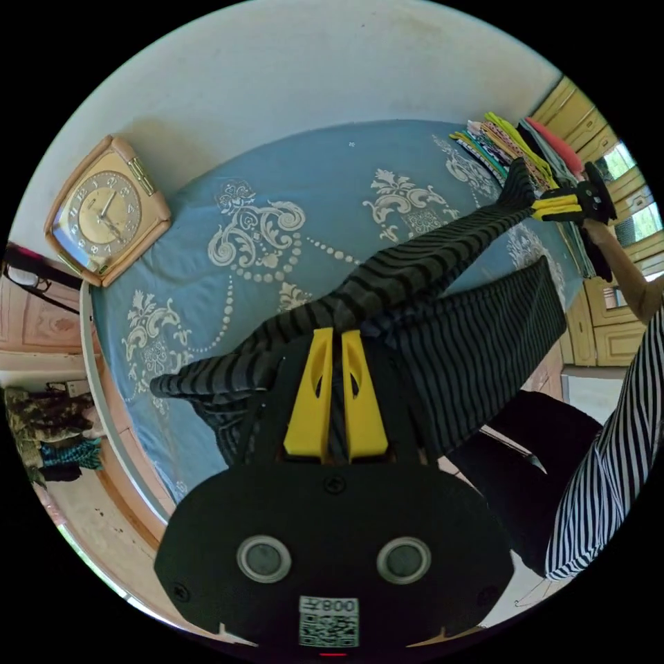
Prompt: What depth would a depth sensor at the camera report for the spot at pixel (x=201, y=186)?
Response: 13.6 in

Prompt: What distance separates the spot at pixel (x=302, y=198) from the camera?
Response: 13.8 in

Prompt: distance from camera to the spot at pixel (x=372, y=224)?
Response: 14.1 in

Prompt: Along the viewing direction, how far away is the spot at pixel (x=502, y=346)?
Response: 13.2 in

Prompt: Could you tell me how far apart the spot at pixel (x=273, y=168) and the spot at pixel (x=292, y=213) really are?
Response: 6.6 in

